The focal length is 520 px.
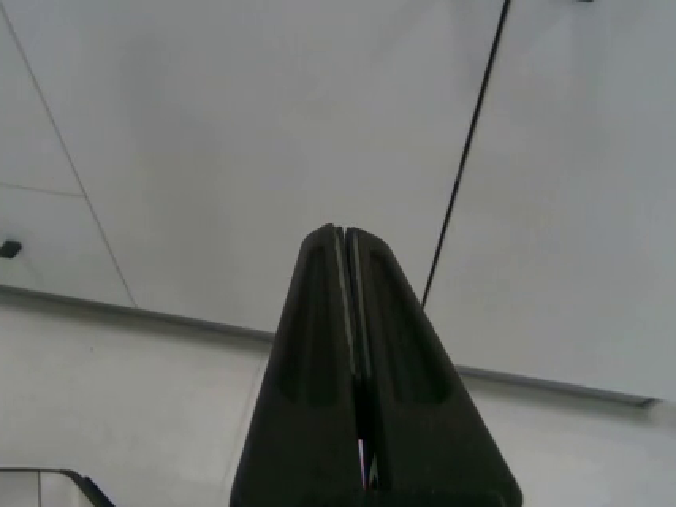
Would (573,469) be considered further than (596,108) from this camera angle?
Yes

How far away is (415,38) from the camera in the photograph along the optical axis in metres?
0.37

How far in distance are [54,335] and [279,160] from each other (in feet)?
1.72

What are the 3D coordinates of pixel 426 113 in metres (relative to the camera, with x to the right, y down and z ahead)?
(0.070, -0.111, 0.415)

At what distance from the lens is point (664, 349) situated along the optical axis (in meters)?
0.60

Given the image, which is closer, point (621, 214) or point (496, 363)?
point (621, 214)

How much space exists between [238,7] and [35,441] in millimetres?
615

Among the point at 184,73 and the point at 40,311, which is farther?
the point at 40,311

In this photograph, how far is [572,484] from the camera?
2.199ft

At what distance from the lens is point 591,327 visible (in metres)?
0.58

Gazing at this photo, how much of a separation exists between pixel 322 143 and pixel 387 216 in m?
0.10

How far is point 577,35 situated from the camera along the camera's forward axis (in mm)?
353

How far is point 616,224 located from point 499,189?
0.360 ft

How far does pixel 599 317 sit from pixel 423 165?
279 mm

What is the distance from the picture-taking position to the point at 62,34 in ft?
1.32

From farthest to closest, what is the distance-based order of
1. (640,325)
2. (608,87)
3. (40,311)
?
1. (40,311)
2. (640,325)
3. (608,87)

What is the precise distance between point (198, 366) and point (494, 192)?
489 mm

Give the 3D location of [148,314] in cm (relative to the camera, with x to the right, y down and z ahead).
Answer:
(-29.3, 9.4, 78.1)

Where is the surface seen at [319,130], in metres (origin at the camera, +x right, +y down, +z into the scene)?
(-0.016, -0.104, 0.439)

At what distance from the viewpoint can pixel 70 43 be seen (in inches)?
16.06

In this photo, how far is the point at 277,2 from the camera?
0.36 meters

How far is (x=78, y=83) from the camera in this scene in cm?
43.6

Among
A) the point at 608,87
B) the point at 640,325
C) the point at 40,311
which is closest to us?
the point at 608,87
